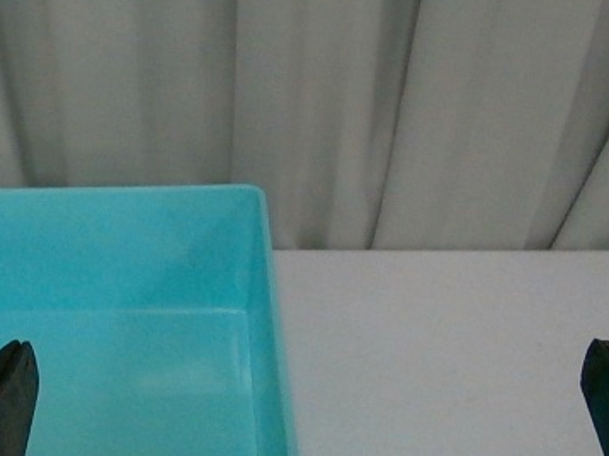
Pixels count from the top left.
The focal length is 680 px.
- the turquoise bin at pixel (274,351) distance along gripper axis (centimetres): 17
